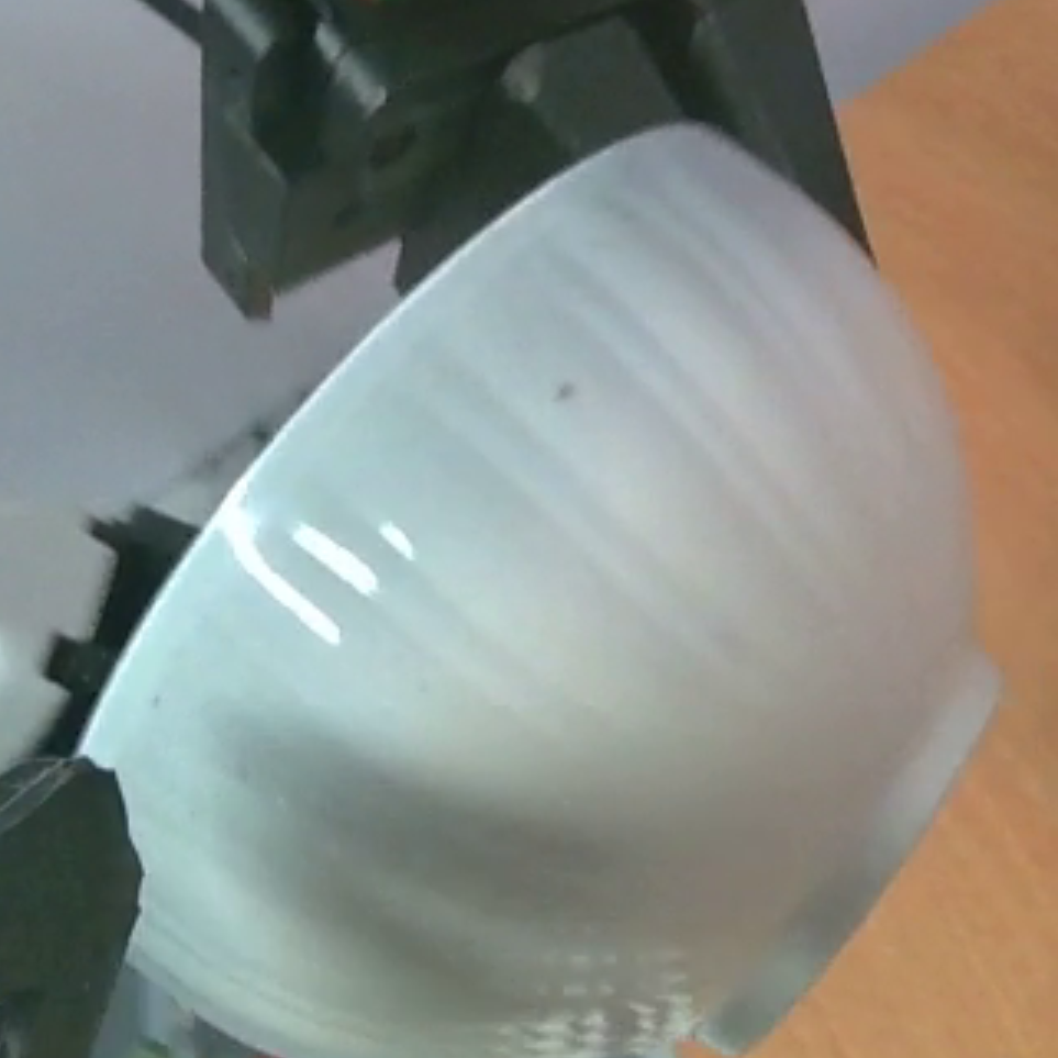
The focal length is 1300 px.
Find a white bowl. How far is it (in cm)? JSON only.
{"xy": [558, 693], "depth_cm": 10.8}
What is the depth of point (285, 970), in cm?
11.6
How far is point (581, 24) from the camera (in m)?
0.171
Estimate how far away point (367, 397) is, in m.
0.107
